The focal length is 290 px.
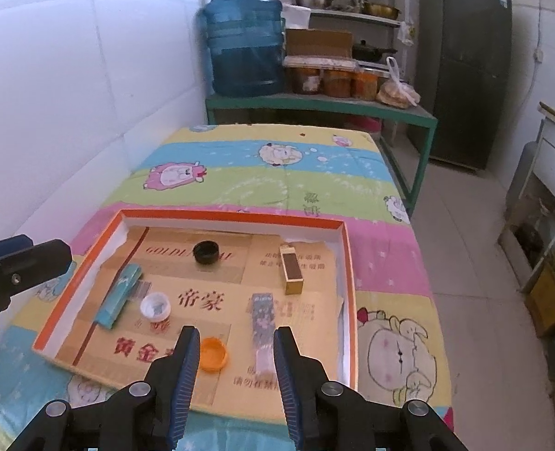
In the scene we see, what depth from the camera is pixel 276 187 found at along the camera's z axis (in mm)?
455

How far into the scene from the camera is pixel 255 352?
0.721 feet

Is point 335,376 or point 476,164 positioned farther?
point 476,164

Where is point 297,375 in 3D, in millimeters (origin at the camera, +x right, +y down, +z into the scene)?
(8, 48, 84)

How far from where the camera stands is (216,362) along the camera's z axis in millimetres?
222

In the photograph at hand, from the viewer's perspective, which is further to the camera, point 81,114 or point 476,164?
point 476,164

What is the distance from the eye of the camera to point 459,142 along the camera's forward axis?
5.505ft

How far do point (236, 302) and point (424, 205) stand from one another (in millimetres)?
1400

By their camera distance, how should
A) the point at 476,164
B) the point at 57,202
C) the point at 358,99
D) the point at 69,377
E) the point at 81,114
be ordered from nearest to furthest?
1. the point at 69,377
2. the point at 57,202
3. the point at 81,114
4. the point at 358,99
5. the point at 476,164

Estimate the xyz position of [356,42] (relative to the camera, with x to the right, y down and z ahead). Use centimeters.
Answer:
(62.2, -135.8, 175.5)

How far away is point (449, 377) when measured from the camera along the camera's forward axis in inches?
8.53

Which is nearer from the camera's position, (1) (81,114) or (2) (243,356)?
(2) (243,356)

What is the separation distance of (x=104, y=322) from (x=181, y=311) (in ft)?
0.271

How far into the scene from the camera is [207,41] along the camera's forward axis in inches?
33.38

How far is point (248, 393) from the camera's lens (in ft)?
0.681

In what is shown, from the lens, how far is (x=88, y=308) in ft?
0.855

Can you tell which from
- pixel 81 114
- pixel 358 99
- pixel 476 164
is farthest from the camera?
pixel 476 164

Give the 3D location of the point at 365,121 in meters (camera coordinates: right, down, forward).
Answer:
(0.485, -0.568, 1.441)

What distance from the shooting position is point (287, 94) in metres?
0.930

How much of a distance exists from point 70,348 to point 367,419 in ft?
0.972

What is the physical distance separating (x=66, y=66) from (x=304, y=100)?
2.404 feet

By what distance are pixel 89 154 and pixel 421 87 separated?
2.041 m

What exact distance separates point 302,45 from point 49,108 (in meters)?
0.885
